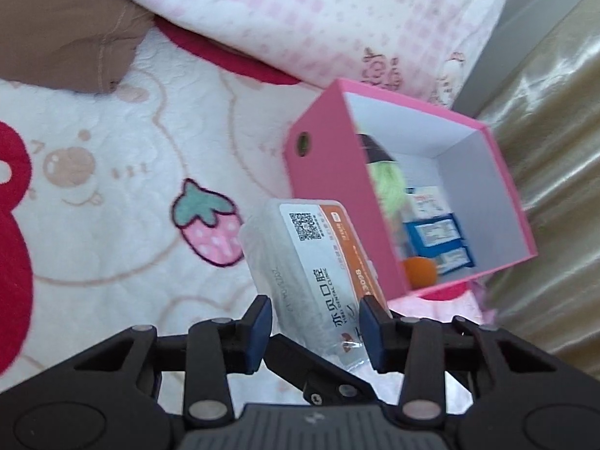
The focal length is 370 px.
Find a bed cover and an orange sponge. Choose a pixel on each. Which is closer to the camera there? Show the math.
Bed cover: pixel (64, 195), depth ≈ 23.9 cm
Orange sponge: pixel (421, 270), depth ≈ 38.1 cm
Compare the depths: 23.9 < 38.1
Closer: bed cover
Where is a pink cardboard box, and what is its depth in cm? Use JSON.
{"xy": [437, 147], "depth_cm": 51.7}
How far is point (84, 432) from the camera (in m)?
0.047
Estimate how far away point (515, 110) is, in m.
0.678
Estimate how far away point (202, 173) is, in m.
0.319
